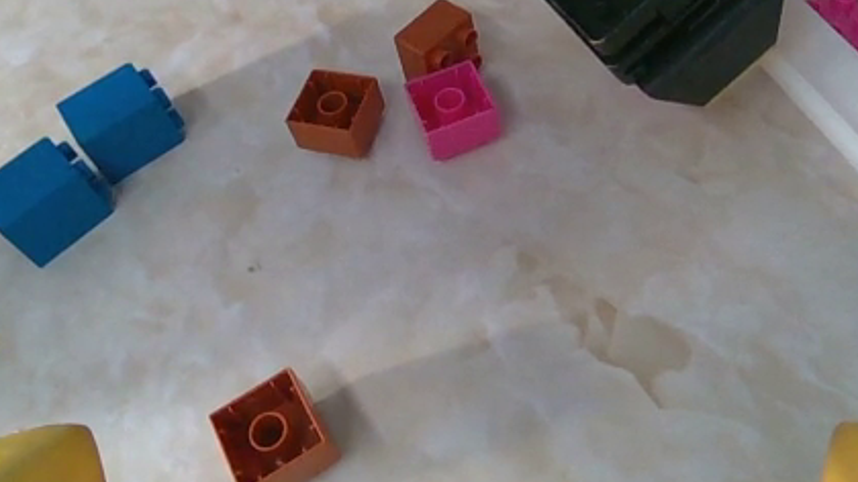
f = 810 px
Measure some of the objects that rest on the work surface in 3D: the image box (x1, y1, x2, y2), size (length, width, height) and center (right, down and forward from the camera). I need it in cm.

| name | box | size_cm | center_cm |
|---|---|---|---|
| blue toy brick | [57, 63, 186, 184] | [4.2, 3.2, 3.2] | [-13.7, -5.2, 37.0] |

